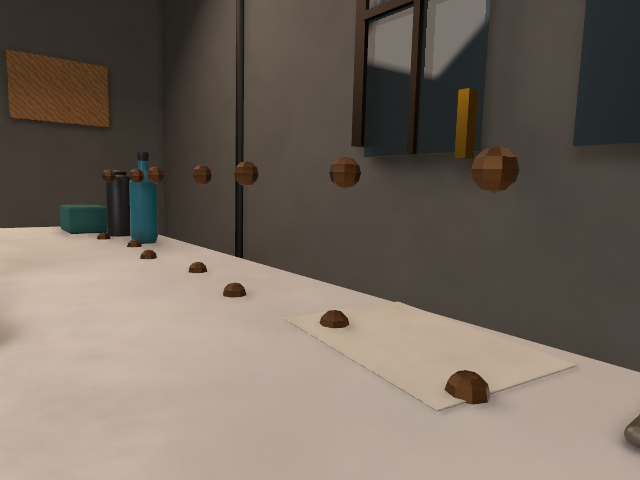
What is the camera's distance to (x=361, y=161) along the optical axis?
6.845 ft

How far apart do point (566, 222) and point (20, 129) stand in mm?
3766

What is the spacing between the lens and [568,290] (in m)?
1.396

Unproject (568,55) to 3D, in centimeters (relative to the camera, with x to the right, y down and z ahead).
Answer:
(76.4, -56.8, 136.0)

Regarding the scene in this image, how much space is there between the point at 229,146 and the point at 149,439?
2.948 m

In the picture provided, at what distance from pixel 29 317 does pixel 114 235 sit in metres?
0.928

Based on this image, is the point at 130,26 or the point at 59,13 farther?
the point at 130,26

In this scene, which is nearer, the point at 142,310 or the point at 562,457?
the point at 562,457

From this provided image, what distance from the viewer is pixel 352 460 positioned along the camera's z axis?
288mm

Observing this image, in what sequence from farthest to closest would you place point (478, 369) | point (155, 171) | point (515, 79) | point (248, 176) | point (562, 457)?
point (515, 79) > point (155, 171) > point (248, 176) > point (478, 369) > point (562, 457)

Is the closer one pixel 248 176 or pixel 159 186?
pixel 248 176

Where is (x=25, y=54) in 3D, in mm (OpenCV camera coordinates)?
(-2225, -1402, 3340)

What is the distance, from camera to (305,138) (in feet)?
7.919

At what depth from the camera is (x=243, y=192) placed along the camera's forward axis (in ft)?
9.769

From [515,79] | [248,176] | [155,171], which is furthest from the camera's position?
[515,79]

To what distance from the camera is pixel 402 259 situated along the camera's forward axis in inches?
75.66

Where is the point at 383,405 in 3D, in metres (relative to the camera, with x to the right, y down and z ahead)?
(0.052, 0.136, 0.362)

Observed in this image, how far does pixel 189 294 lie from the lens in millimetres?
710

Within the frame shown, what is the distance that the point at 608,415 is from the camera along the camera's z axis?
35.6cm

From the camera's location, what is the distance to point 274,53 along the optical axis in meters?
2.603

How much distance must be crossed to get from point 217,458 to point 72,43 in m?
4.168

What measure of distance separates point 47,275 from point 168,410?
621 mm

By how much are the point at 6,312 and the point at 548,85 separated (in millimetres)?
1529
